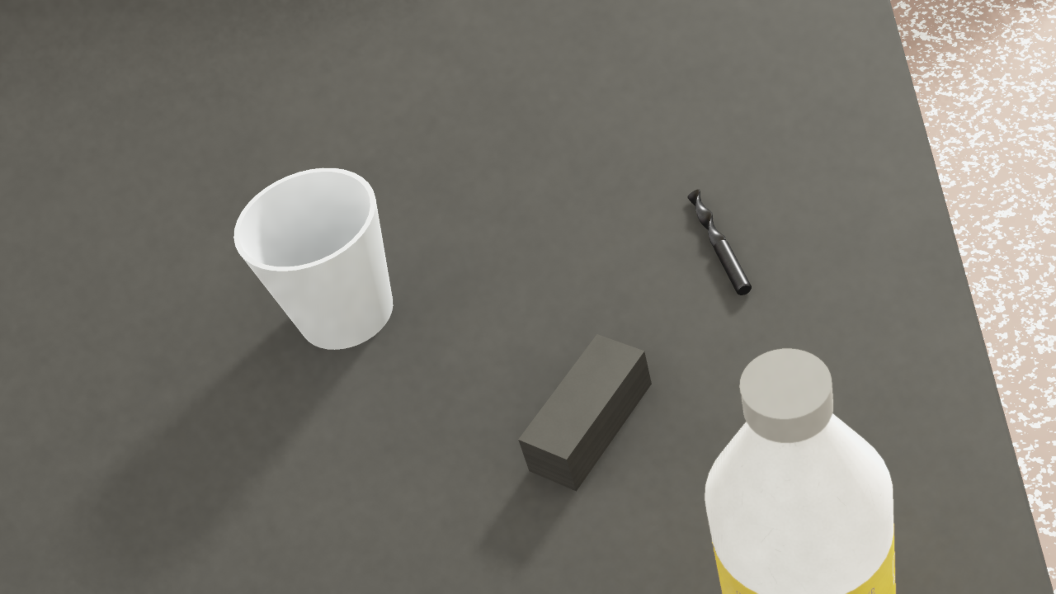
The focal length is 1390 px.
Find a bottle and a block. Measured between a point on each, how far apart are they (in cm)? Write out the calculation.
Bottle: at (799, 491), depth: about 47.0 cm
Block: at (586, 412), depth: about 69.8 cm
Gap across the image: about 6.3 cm
Depth gap = 69.8 - 47.0 = 22.8 cm
Total distance = sqrt(gap across the image^2 + depth gap^2) = sqrt(6.3^2 + 22.8^2) = 23.7 cm
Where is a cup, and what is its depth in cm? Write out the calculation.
Pixel: (312, 232)
Opposite edges: (275, 182), (385, 323)
Size in the image = sqrt((385 - 275)^2 + (323 - 182)^2) = 179 px
Real size: about 10.2 cm
Distance from the camera = focal length * real size / size in the image = 1390 * 10.2 / 179 = 79.2 cm
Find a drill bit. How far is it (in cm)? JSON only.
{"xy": [721, 246], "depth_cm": 78.4}
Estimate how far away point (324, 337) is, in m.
0.793
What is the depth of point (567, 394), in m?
0.709
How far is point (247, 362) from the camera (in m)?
0.810
